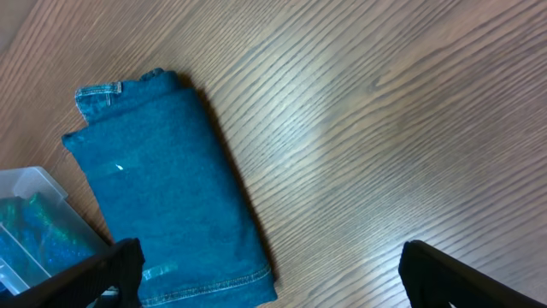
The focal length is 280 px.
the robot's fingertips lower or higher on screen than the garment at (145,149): lower
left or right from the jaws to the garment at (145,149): left
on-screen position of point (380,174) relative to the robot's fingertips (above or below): above
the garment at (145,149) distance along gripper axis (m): 0.211
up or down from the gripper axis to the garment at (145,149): down
